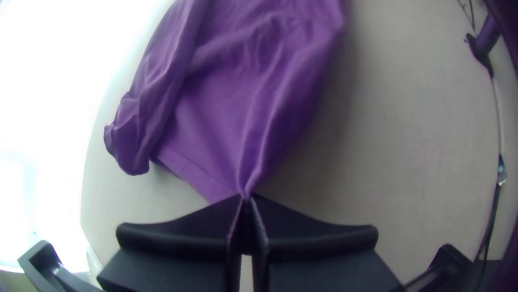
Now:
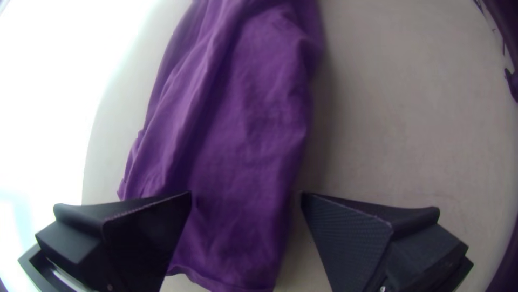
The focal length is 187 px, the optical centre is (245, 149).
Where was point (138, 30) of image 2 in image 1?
[146, 22]
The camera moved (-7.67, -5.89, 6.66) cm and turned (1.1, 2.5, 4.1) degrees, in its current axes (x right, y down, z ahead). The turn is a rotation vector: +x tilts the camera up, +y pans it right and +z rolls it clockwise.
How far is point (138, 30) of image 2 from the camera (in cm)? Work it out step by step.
Match in image 1: (146, 22)
Lens distortion: too large to triangulate
Depth ≈ 27.8 cm
